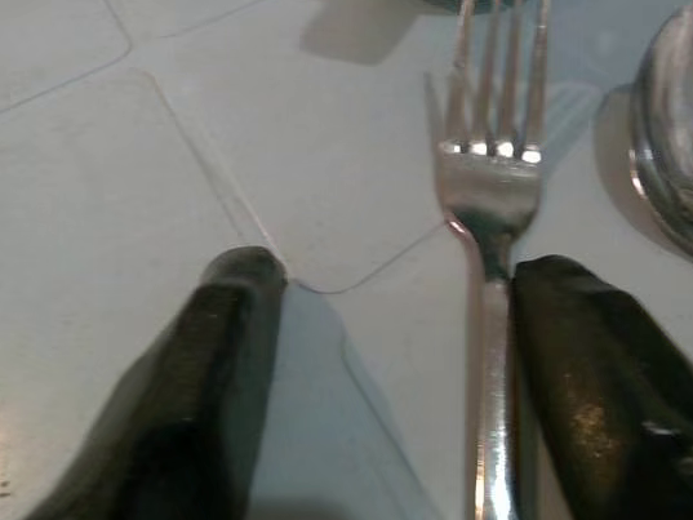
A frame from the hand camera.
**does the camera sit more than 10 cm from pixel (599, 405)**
No

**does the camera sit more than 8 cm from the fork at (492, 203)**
Yes

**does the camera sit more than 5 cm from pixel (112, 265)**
Yes

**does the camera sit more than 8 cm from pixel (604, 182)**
Yes

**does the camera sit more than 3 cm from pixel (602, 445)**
Yes

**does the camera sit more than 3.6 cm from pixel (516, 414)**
Yes

